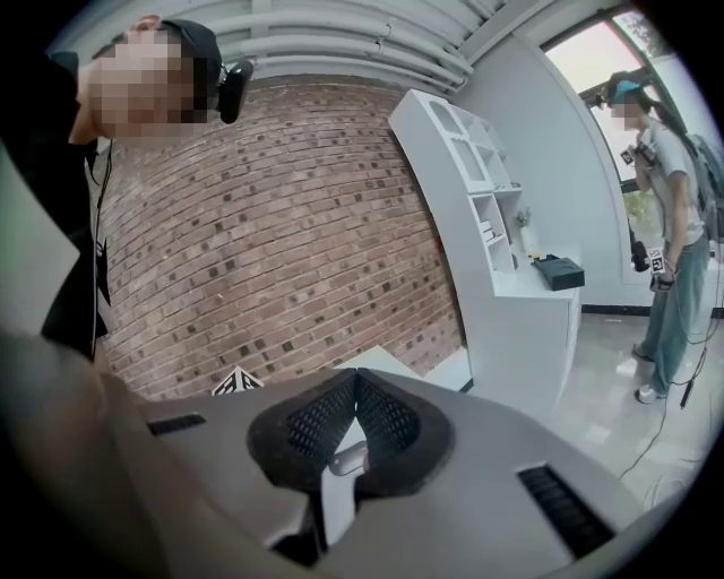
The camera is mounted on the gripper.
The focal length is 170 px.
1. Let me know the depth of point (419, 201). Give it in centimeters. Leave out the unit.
93.6
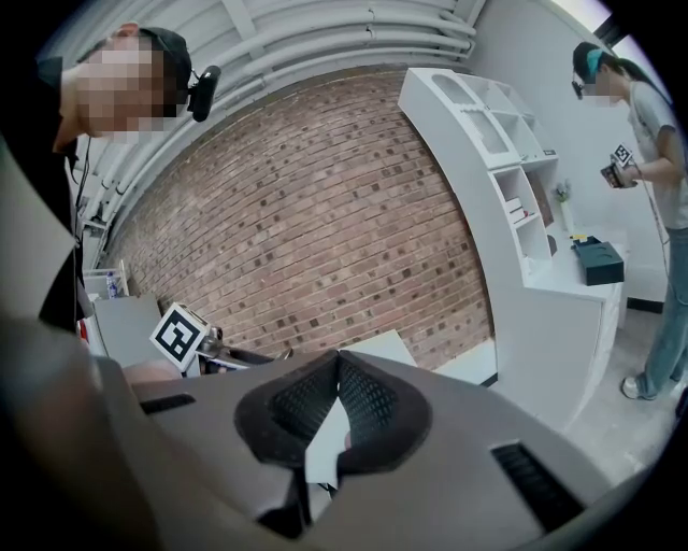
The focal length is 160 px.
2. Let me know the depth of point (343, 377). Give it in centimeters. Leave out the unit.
9.6
